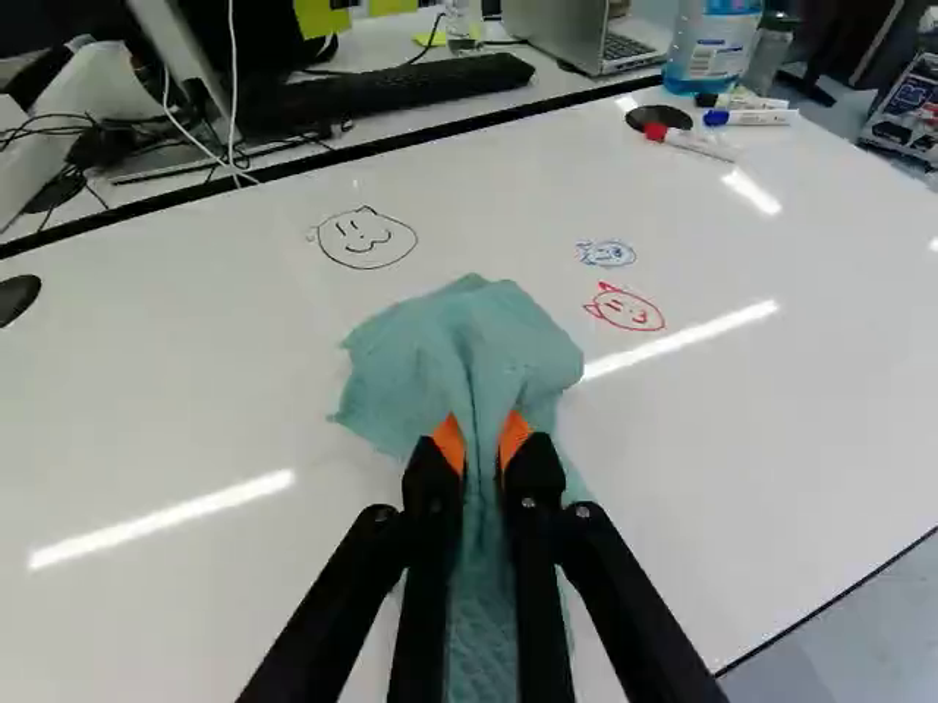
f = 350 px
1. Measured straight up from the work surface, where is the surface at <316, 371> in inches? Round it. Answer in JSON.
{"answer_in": 0}
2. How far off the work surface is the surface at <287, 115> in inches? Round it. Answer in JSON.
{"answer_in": 1}
